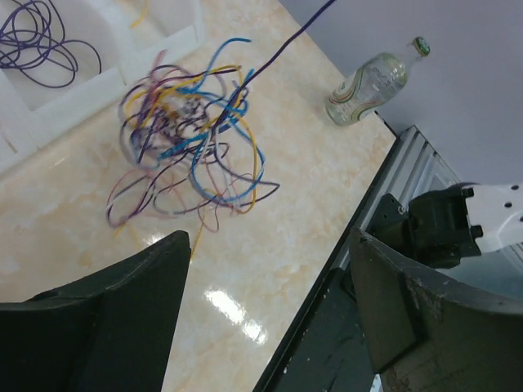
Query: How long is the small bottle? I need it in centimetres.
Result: 16.8 cm.
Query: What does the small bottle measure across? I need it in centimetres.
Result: 6.2 cm.
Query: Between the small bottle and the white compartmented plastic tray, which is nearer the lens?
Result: The white compartmented plastic tray.
